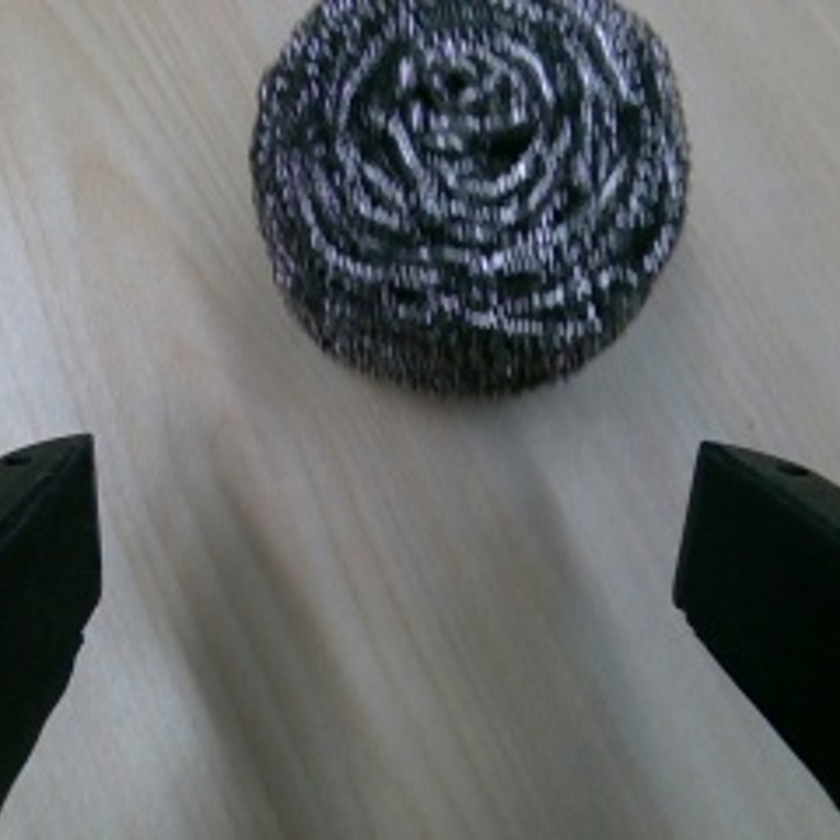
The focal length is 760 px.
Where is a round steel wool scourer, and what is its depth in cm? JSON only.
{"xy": [470, 155], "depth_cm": 9.3}
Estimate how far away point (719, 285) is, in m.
0.130
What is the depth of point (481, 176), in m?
0.093
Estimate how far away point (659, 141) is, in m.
0.094
